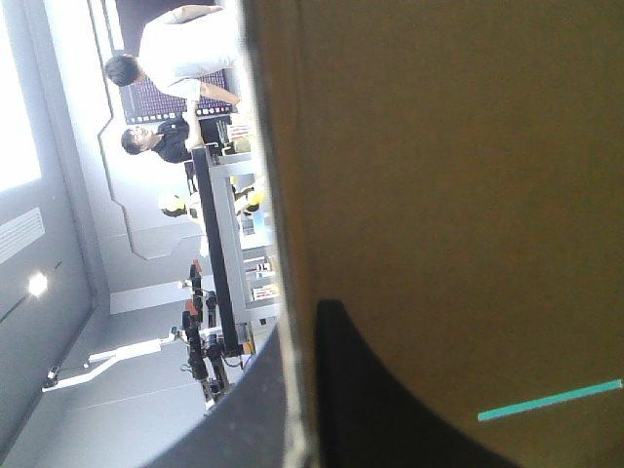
please estimate depth for the surface at (64, 60)
Tell me briefly.
Looking through the camera, the surface at (64, 60) is about 421 centimeters away.
Is the surface at (407, 419) less than 4 centimeters from the camera?
No.
The surface at (282, 415) is how far from the camera? Tell me briefly.
The range from the camera to the surface at (282, 415) is 7 centimeters.
Quick one: depth of the surface at (141, 252)? Tell me briefly.
The estimated depth of the surface at (141, 252) from the camera is 471 centimeters.
